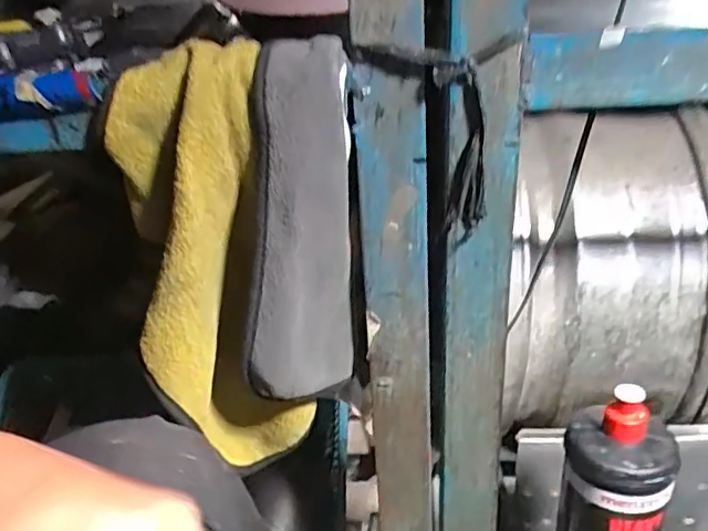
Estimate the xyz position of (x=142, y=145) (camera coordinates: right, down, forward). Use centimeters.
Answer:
(-13.5, -7.6, 39.9)

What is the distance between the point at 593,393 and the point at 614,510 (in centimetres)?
24.5

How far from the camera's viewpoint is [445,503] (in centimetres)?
53.3

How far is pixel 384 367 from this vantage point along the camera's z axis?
0.487 m

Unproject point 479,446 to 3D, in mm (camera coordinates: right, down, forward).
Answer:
(100, 144, 499)

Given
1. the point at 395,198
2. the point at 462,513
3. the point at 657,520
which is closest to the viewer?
the point at 395,198

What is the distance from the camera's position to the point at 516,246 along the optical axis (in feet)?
2.016

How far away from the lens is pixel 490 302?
17.79 inches

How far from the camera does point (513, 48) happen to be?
376mm

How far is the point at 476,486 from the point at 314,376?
16.8 centimetres

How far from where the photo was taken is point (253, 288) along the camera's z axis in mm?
411

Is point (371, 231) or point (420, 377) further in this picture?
point (420, 377)

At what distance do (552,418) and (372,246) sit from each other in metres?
0.417

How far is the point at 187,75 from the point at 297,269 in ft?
0.443

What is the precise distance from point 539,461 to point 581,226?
0.857 ft

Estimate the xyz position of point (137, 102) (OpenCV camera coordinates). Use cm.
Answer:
(-13.5, -10.2, 39.0)

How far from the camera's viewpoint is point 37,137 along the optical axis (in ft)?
1.373

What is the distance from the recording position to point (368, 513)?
80.0 centimetres

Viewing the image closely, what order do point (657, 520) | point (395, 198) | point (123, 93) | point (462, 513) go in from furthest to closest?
point (462, 513)
point (657, 520)
point (395, 198)
point (123, 93)

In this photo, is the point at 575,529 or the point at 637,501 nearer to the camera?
the point at 637,501

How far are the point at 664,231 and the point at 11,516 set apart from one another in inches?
24.64

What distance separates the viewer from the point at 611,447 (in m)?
0.466
